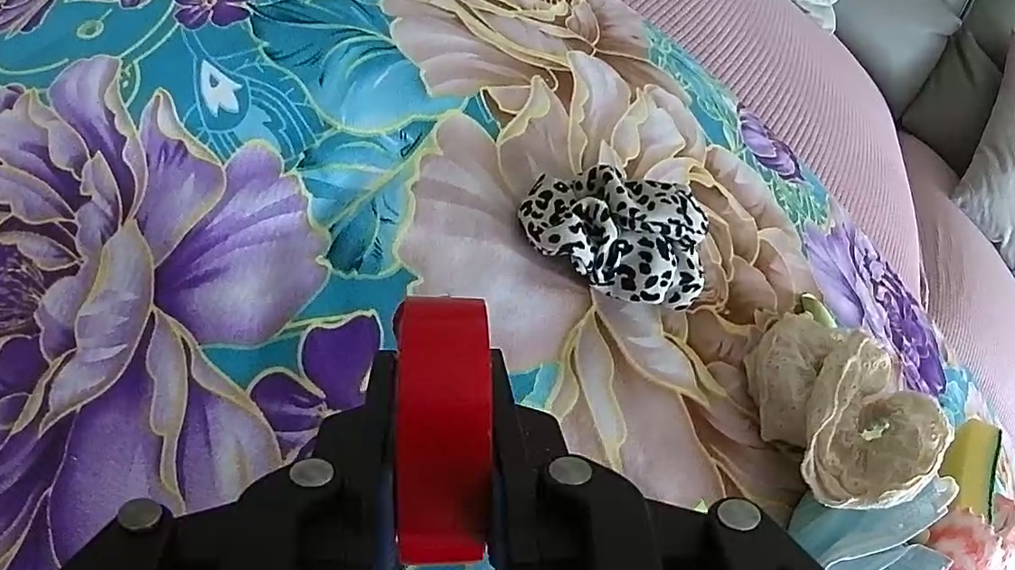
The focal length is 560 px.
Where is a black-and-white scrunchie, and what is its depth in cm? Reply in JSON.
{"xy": [631, 237], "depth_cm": 20.6}
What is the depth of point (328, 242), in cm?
19.8
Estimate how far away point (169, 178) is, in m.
0.187
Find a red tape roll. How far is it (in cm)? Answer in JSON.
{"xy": [445, 379], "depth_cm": 8.5}
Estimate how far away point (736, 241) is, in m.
0.274
